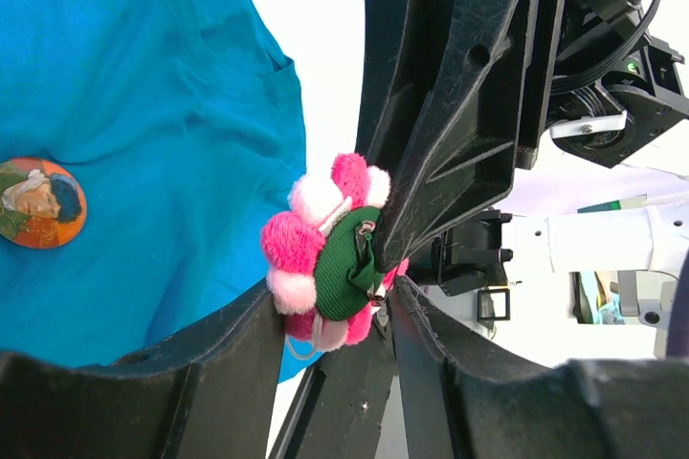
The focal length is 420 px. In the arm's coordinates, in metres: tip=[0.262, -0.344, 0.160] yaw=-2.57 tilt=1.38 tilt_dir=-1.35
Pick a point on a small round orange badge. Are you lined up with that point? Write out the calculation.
Small round orange badge: pixel (33, 196)
Spot straight below the gripper: (339, 281)
Offset right in the picture ≈ -0.045 m
Offset up in the picture ≈ 0.043 m
Picture right, in the arm's axes = (cos(yaw), sin(yaw)) = (cos(-2.57), sin(-2.57)) = (-0.841, -0.541)
Picture up, in the arm's axes = (-sin(yaw), cos(yaw)) = (0.541, -0.841)
Move = offset right × picture right + offset up × picture up = -0.045 × (-0.841, -0.541) + 0.043 × (0.541, -0.841) = (0.061, -0.012) m
Goal = tip + move = (0.262, -0.344) + (0.061, -0.012) = (0.323, -0.356) m
Distance to move = √(0.061² + (-0.012)²) = 0.062 m
Lined up (within 0.02 m)? 0.062 ≥ 0.02, so no
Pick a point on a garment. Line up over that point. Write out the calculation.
Garment: pixel (140, 91)
Spot straight below the gripper: (339, 281)
Offset right in the picture ≈ -0.005 m
Offset up in the picture ≈ 0.123 m
Picture right, in the arm's axes = (cos(yaw), sin(yaw)) = (cos(-2.57), sin(-2.57)) = (-0.841, -0.541)
Picture up, in the arm's axes = (-sin(yaw), cos(yaw)) = (0.541, -0.841)
Move = offset right × picture right + offset up × picture up = -0.005 × (-0.841, -0.541) + 0.123 × (0.541, -0.841) = (0.071, -0.101) m
Goal = tip + move = (0.262, -0.344) + (0.071, -0.101) = (0.333, -0.445) m
Distance to move = √(0.071² + (-0.101)²) = 0.123 m
Lined up before moving (within 0.02 m)? 0.123 ≥ 0.02, so no
